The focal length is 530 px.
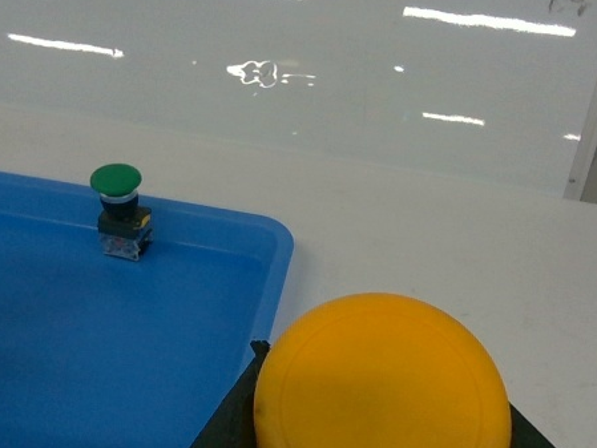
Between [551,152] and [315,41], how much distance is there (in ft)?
0.949

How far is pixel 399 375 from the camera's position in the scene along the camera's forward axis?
7.4cm

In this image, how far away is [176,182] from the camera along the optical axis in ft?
1.794

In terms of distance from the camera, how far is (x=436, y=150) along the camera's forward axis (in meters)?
0.608

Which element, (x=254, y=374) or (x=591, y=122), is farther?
(x=591, y=122)

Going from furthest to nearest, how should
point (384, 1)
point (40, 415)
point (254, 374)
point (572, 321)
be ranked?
point (384, 1)
point (572, 321)
point (40, 415)
point (254, 374)

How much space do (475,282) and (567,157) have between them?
0.230m

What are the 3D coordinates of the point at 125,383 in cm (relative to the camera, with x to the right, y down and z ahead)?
(-11.6, 10.8, 35.7)

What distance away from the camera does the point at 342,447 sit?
6.9cm

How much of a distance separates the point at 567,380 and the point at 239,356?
9.74 inches

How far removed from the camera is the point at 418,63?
588 mm

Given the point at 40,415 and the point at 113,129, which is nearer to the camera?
the point at 40,415

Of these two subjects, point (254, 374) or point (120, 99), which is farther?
point (120, 99)

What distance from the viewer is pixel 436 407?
2.81 inches

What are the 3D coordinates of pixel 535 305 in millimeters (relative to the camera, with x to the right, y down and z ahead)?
(204, 71, 453)

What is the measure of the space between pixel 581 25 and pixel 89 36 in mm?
537

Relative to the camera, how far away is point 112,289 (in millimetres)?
422

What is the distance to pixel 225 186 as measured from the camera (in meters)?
0.548

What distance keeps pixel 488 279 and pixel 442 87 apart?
0.765 ft

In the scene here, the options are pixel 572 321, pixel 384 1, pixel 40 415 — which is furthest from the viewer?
pixel 384 1

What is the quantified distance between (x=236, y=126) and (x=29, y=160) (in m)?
0.220

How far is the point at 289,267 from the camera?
0.457 meters

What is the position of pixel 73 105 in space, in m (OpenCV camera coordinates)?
(-0.266, -0.140, 0.646)
